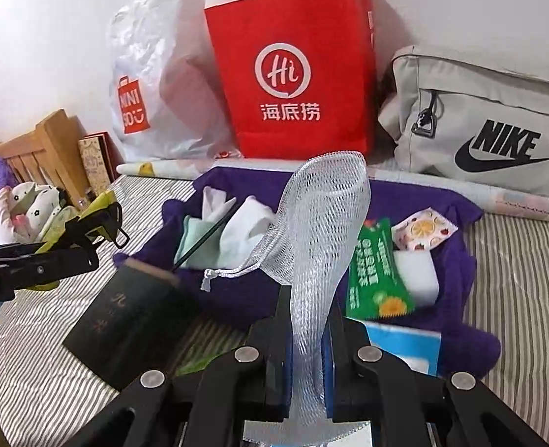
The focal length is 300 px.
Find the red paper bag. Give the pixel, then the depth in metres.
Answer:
(297, 75), 0.388 metres

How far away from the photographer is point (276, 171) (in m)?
0.414

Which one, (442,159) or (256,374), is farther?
(442,159)

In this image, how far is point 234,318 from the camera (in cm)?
26.1

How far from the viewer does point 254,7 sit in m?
0.341

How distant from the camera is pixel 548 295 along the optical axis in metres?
0.217

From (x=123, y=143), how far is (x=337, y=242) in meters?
0.604

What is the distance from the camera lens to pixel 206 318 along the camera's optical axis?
29.5cm

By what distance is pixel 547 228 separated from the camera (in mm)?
281

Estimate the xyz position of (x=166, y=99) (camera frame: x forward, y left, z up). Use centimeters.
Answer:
(44.1, 17.9, 19.7)

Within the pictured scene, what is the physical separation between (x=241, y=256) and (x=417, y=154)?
0.261 meters

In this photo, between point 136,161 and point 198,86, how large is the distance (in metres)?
0.205

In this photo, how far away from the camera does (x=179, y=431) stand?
0.203 feet

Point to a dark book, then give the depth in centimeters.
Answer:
(125, 326), 22.8 centimeters

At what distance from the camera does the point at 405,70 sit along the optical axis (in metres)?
0.339

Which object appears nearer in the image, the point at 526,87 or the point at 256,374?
the point at 256,374

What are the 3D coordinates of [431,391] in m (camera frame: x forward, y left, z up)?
(0.062, -0.039, -0.044)

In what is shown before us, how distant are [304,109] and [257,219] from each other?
201mm
